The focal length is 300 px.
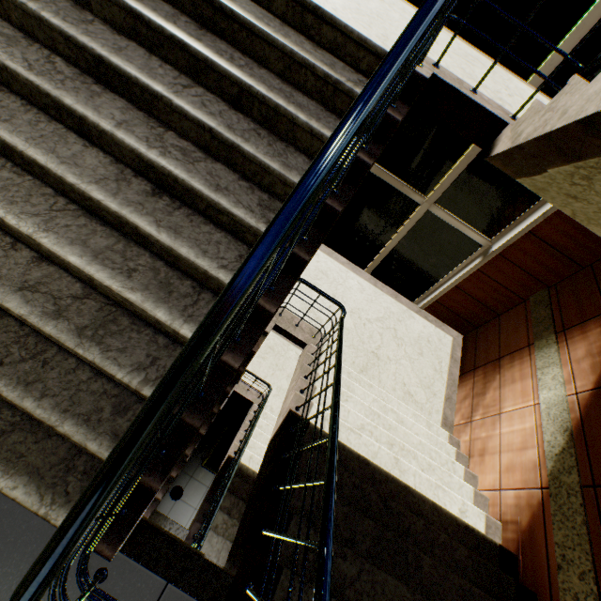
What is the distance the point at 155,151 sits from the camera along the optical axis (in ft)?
5.41

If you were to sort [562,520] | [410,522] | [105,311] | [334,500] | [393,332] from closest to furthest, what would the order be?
[334,500] < [105,311] < [410,522] < [562,520] < [393,332]

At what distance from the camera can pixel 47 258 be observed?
5.43ft

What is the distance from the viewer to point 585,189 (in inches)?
63.3

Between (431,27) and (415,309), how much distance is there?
518 cm

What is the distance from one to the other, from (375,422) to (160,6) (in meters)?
4.26

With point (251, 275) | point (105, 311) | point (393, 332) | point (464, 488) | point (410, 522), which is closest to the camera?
point (251, 275)

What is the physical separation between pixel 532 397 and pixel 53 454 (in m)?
4.86

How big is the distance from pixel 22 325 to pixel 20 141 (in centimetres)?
97

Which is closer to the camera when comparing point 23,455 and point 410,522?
point 23,455

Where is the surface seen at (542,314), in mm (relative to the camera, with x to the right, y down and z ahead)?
(3621, 204, 4500)

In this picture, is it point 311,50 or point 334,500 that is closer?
point 334,500

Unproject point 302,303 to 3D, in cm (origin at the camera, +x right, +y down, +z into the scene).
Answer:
(4, 6, 505)

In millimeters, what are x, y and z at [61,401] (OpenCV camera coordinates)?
(-1183, 500, 1487)

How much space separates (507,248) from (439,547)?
407cm

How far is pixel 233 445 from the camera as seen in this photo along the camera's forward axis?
5926mm

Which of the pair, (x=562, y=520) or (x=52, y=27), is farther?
(x=562, y=520)

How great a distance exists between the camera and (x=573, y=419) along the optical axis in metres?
3.27

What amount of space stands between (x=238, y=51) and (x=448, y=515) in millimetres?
4257

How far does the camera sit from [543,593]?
2.65 metres

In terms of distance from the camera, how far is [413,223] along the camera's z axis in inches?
201

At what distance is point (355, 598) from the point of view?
1.92 m

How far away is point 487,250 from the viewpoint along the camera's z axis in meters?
4.84
